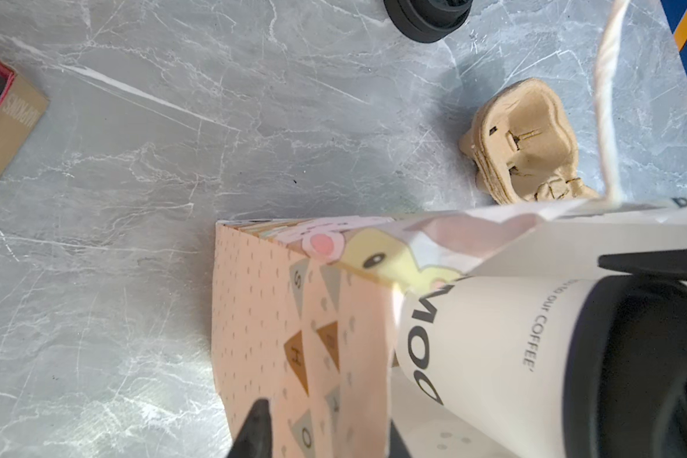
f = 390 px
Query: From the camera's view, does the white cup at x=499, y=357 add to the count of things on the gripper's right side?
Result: yes
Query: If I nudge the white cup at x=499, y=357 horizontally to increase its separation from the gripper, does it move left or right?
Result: right
